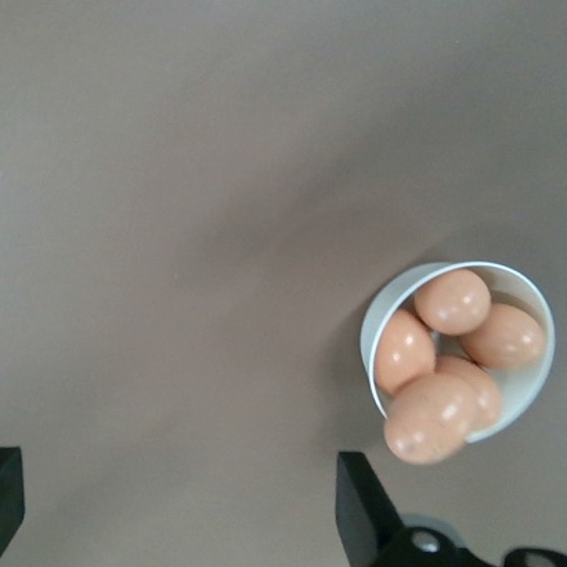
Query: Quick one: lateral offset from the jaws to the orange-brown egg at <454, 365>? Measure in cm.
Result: 16.1cm to the right
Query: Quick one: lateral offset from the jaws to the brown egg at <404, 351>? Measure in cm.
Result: 12.4cm to the right
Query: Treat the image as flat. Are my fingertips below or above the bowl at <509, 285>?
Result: below
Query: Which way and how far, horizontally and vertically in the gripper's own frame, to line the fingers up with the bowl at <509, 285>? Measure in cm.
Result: 19.2cm to the right, 2.9cm up
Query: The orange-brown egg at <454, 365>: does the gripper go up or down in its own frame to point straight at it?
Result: down
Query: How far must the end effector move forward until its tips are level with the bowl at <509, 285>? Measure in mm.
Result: 169mm
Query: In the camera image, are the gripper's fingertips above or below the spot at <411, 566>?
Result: above
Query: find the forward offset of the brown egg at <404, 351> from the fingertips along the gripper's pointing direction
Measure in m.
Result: 0.156m
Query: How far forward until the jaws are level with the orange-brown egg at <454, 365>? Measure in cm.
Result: 17.1cm
